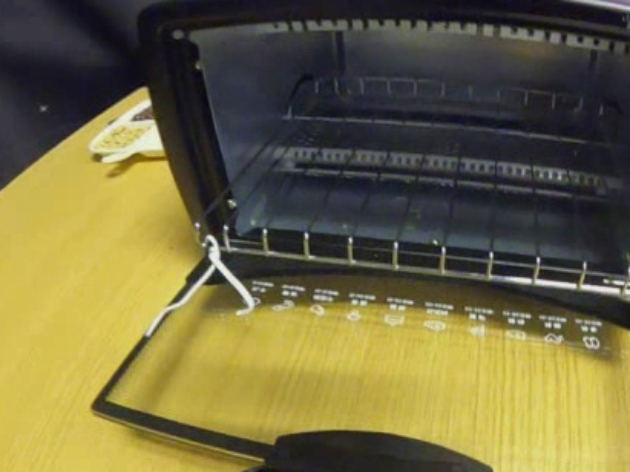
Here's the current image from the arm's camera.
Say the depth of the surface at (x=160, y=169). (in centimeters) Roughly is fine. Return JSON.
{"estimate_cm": 46}
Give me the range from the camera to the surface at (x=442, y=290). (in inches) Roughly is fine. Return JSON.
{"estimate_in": 11}
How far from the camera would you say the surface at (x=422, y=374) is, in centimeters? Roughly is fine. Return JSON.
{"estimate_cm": 25}
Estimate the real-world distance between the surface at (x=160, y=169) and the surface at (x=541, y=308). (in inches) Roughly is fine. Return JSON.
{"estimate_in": 14}
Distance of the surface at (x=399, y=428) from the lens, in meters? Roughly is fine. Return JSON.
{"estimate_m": 0.22}
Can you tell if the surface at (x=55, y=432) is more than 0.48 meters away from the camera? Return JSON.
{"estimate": false}
